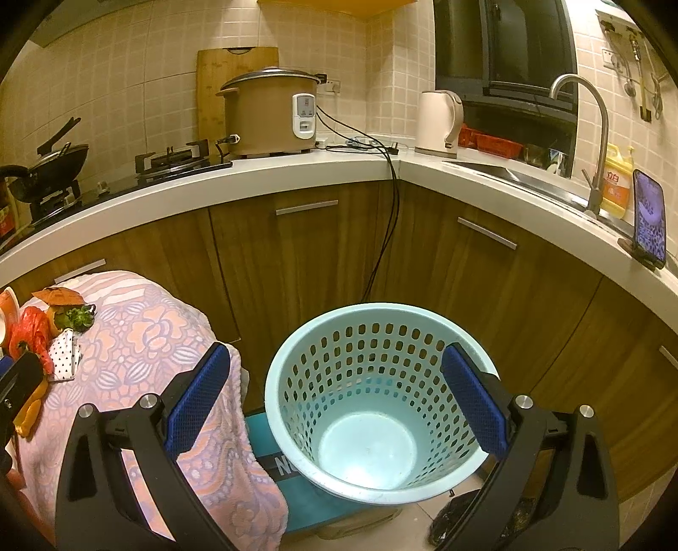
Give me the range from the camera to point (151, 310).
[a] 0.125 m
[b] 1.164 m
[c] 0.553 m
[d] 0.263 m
[d]
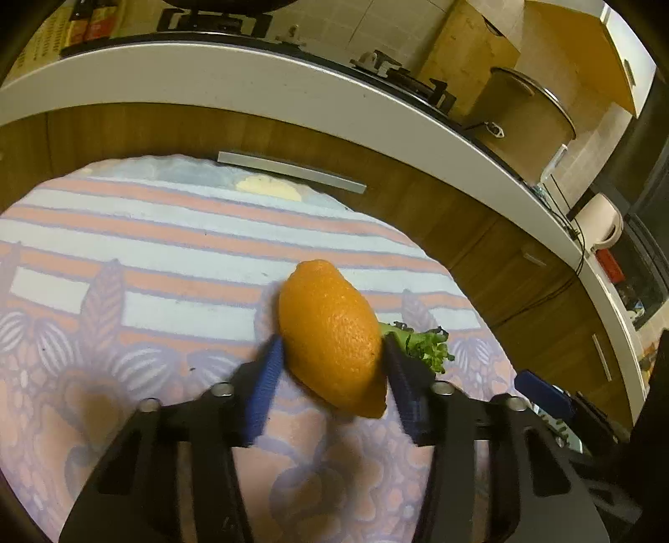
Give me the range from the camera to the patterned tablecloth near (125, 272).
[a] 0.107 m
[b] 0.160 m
[a]
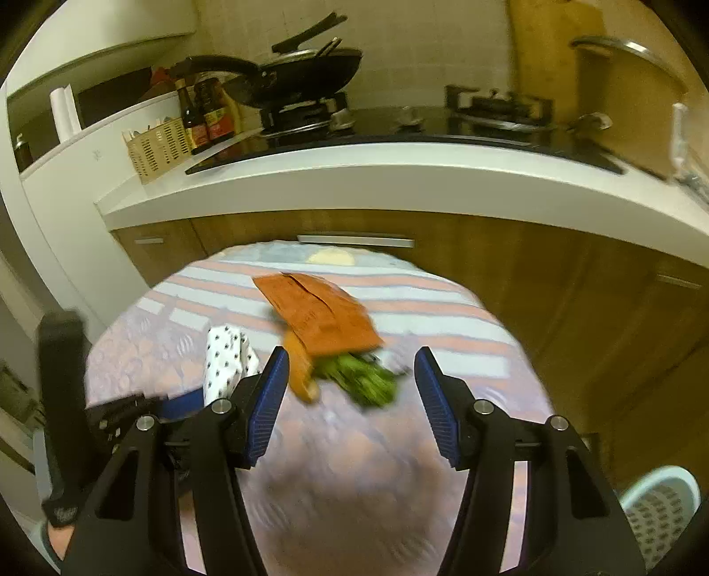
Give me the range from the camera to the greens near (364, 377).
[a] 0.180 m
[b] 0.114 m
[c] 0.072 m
[a]
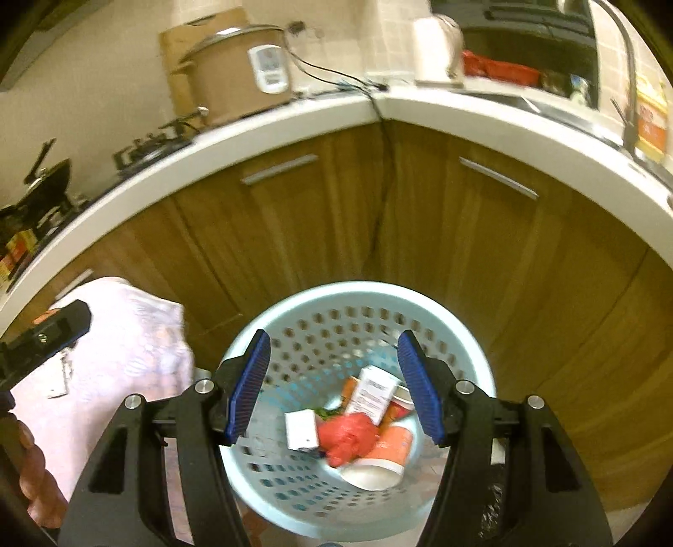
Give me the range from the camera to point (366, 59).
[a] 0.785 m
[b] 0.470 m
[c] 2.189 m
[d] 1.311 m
[a]
